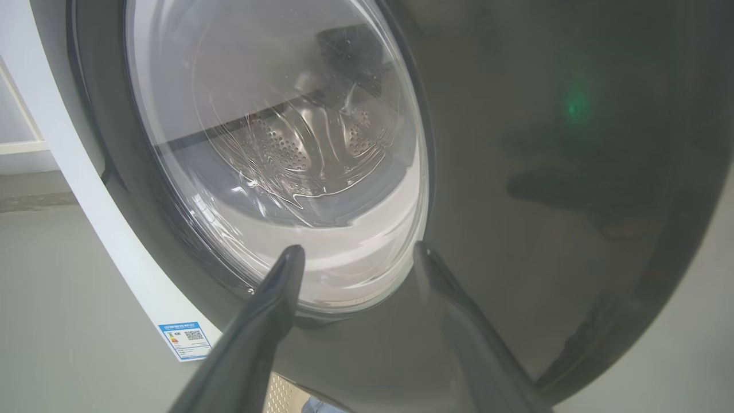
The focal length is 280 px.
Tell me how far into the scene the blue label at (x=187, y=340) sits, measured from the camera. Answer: About 47.6 cm
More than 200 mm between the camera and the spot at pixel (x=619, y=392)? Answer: Yep
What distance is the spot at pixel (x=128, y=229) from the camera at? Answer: About 35.7 cm
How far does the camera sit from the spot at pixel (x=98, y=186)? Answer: About 32.4 cm
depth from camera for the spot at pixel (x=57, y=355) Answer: About 52.6 cm
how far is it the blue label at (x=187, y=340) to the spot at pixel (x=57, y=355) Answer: About 32.7 cm
